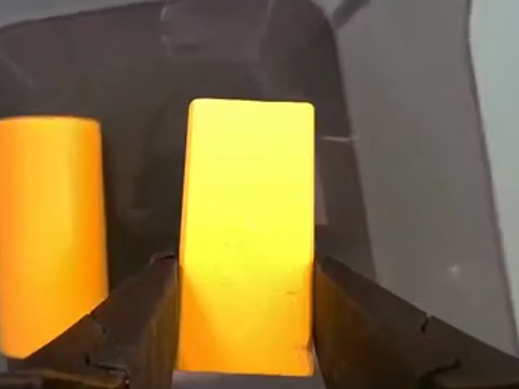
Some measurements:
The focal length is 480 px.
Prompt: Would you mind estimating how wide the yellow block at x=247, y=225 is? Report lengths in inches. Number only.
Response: 1.1

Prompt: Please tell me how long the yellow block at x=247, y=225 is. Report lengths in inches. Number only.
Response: 2.3

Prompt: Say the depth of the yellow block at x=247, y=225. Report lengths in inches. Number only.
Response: 4.0

